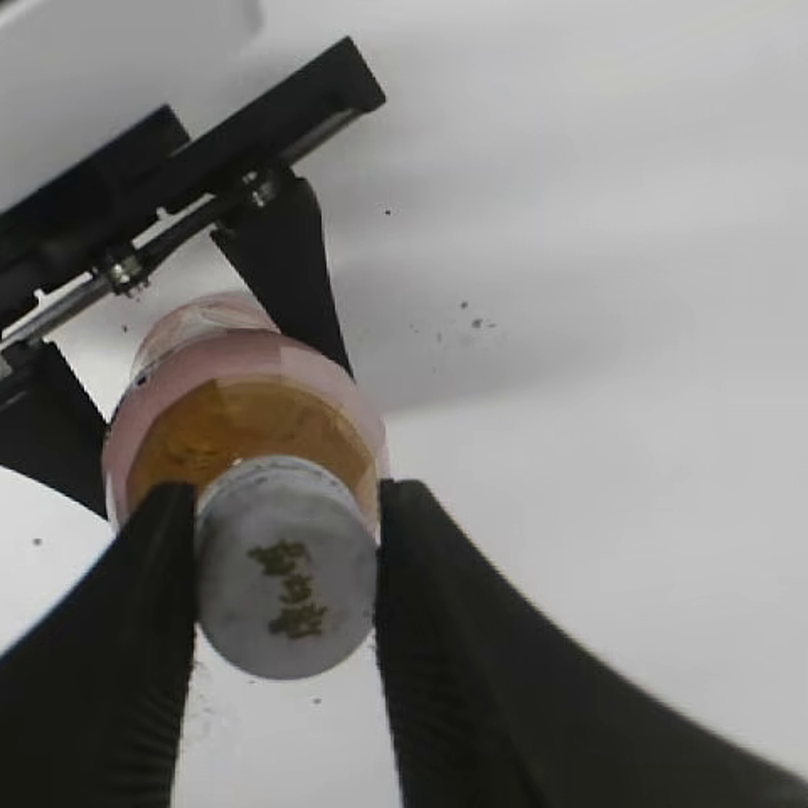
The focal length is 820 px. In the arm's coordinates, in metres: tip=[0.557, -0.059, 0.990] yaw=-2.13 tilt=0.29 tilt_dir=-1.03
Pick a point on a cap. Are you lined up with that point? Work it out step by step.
Cap: pixel (287, 591)
Where the gripper would land: (291, 545)
Error right in the image ≈ -0.001 m
Error up in the image ≈ -0.006 m
Image right, in the arm's axes = (cos(yaw), sin(yaw)) = (cos(-2.13), sin(-2.13)) = (-0.531, -0.848)
Image up, in the arm's axes = (-sin(yaw), cos(yaw)) = (0.848, -0.531)
Move = error right × image right + error up × image up = -0.001 × (-0.531, -0.848) + (-0.006) × (0.848, -0.531) = (-0.005, 0.004) m
Goal = tip + move = (0.557, -0.059) + (-0.005, 0.004) = (0.552, -0.055) m
Length of the move = √((-0.005)² + 0.004²) = 0.006 m
Lined up (within 0.02 m)? 0.006 < 0.02, so yes
